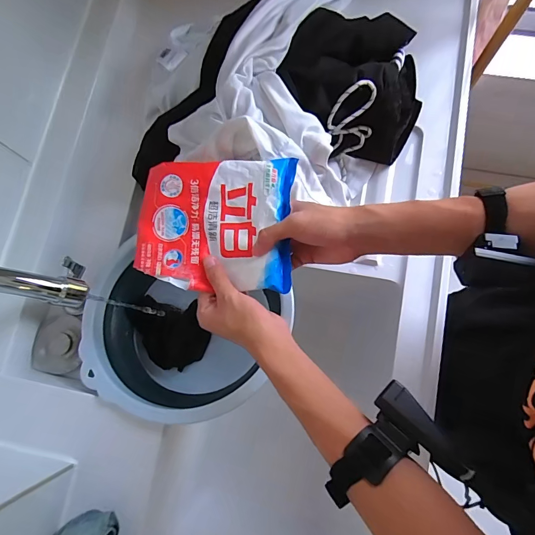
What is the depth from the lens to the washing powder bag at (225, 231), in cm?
42.9
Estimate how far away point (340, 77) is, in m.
0.481
